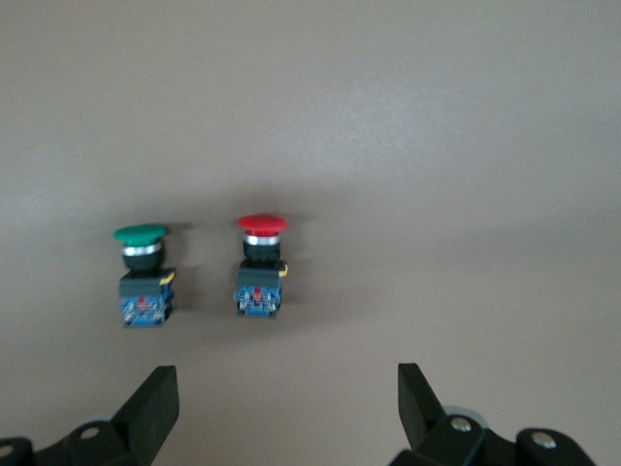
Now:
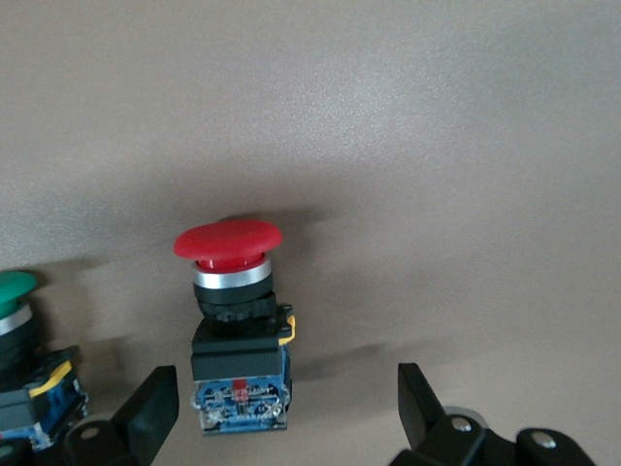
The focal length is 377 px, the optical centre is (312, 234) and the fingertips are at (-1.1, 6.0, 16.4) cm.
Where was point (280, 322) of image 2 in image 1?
[280, 266]
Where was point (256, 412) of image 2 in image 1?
[263, 307]
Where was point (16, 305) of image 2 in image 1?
[155, 241]
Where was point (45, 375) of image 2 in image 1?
[164, 275]
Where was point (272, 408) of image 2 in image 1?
[271, 305]
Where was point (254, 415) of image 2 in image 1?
[262, 308]
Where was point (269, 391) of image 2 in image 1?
[270, 296]
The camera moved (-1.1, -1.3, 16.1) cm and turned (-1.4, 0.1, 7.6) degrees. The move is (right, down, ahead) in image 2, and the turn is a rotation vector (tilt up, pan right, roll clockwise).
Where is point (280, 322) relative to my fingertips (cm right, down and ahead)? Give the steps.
Match in image 1: (280, 266)
Lens distortion: small
Corrected for the turn = (280, 266) rotated by (1.4, -0.1, -7.6) degrees = (283, 261)
Parallax in y = 261 - 322 = -61 px
Pixels from centre = 261 - 234 = 27 px
Depth = (focal length × move down - pixels from centre × move ahead) / parallax = (377 × (-1.3) - 27 × 16.1) / (-61) = (-490.1 - 434.7) / (-61) = -924.8 / (-61) = 15.2 cm
Right of the camera = (x - centre x) × depth / focal length = (280 - 312) × 15.2 / 377 = -1.3 cm
Down from the camera = (y - centre y) × depth / focal length = (322 - 234) × 15.2 / 377 = 3.5 cm
Offset = (right, down, depth) - fingertips = (-1.3, 3.5, 15.2) - (-1.1, 6.0, 16.4) = (-0.2, -2.5, -1.2) cm
Between the fingers? no
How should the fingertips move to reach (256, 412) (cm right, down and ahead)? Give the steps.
Match in image 1: (263, 307)
Lens distortion: small
Corrected for the turn = (263, 307) rotated by (1.4, -0.1, -7.6) degrees = (272, 303)
Parallax in y = 303 - 412 = -109 px
Pixels from centre = 303 - 234 = 69 px
Depth = (focal length × move down - pixels from centre × move ahead) / parallax = (377 × (-1.3) - 69 × 16.1) / (-109) = (-490.1 - 1110.9) / (-109) = -1601 / (-109) = 14.7 cm
Right of the camera = (x - centre x) × depth / focal length = (256 - 312) × 14.7 / 377 = -2.2 cm
Down from the camera = (y - centre y) × depth / focal length = (412 - 234) × 14.7 / 377 = 6.9 cm
Offset = (right, down, depth) - fingertips = (-2.2, 6.9, 14.7) - (-1.1, 6.0, 16.4) = (-1.1, 0.9, -1.7) cm
Between the fingers? yes
